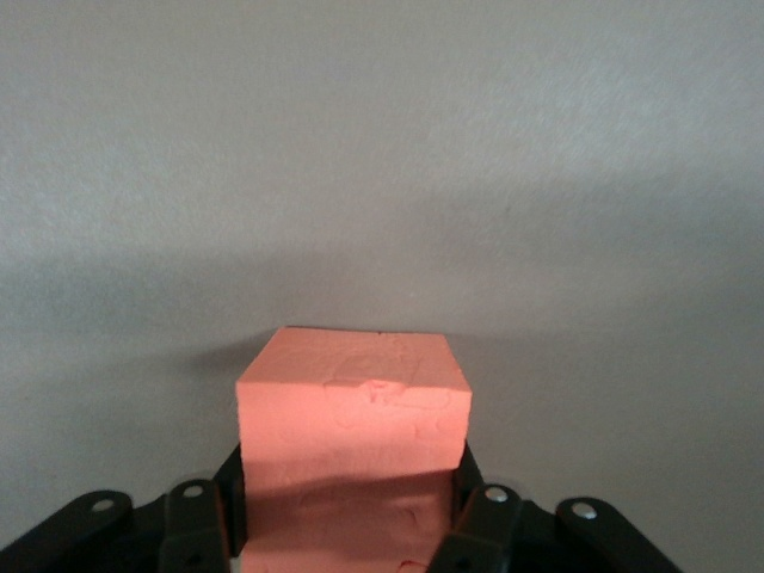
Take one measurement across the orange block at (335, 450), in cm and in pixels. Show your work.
Real size ≈ 6.1 cm
Endpoints: (241, 450), (462, 450)
Apparent size = 462 − 241 = 221 px
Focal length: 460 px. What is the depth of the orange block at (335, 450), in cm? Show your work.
Distance = focal length × real size ÷ apparent size = 460 × 6.1 ÷ 221 = 12.7 cm
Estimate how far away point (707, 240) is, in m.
0.177
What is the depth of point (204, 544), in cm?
8.7
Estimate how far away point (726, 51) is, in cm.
16.5
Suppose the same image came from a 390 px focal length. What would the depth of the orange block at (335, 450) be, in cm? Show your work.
Distance = focal length × real size ÷ apparent size = 390 × 6.1 ÷ 221 = 10.8 cm
